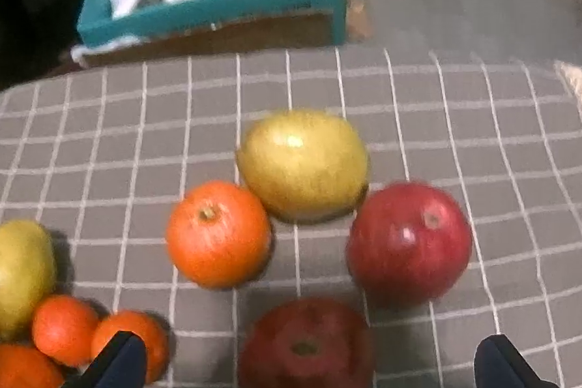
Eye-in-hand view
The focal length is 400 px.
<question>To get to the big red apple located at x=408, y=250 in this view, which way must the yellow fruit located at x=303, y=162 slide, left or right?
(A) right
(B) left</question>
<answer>(A) right</answer>
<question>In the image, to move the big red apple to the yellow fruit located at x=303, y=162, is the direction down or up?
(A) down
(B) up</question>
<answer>(B) up</answer>
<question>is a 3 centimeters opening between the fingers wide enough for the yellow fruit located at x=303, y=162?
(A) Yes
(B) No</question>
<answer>(B) No</answer>
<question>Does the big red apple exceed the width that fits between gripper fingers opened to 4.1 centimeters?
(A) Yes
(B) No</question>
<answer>(A) Yes</answer>
